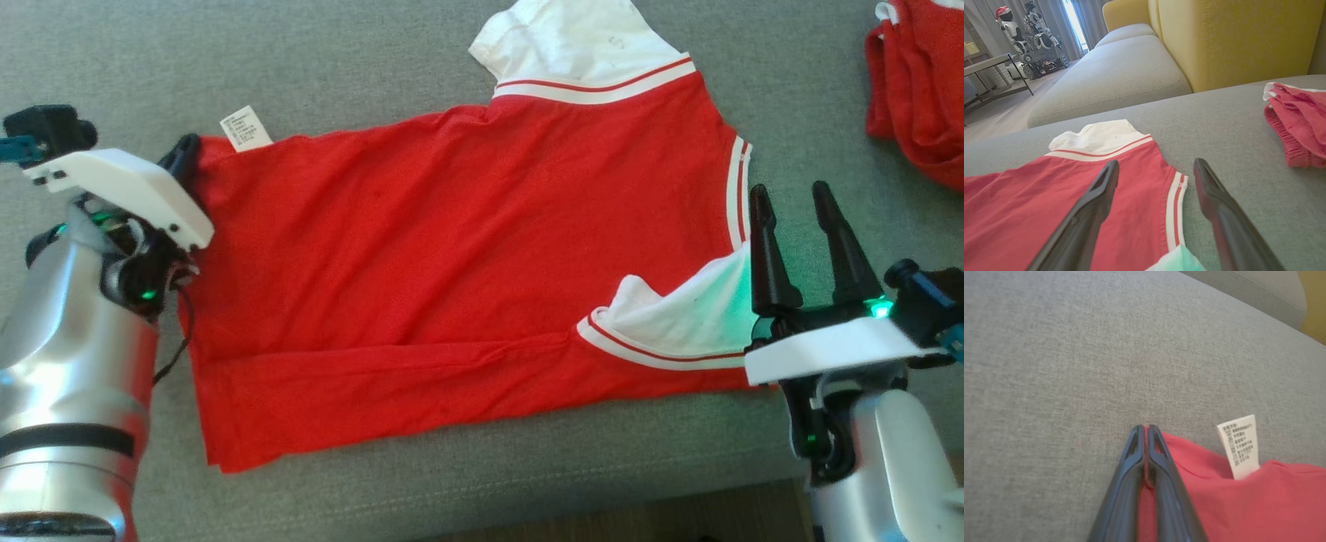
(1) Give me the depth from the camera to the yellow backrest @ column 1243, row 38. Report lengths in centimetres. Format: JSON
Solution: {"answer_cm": 44.4}
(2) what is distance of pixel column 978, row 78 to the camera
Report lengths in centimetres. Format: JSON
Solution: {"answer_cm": 245.7}
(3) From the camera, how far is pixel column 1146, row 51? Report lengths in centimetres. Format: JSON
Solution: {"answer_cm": 90.7}
